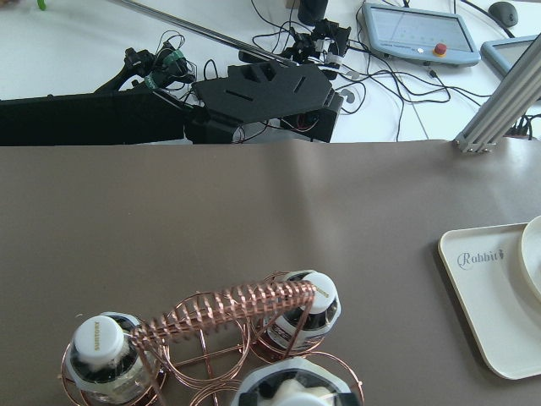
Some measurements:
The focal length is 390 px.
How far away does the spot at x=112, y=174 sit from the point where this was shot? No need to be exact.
That's 23 in.
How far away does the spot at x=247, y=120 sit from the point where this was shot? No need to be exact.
That's 26 in.
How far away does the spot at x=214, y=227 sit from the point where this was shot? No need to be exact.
That's 22 in.
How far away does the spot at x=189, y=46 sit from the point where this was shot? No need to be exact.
That's 36 in.
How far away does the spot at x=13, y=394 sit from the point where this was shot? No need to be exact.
That's 17 in.
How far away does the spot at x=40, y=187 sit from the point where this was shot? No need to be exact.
That's 22 in.
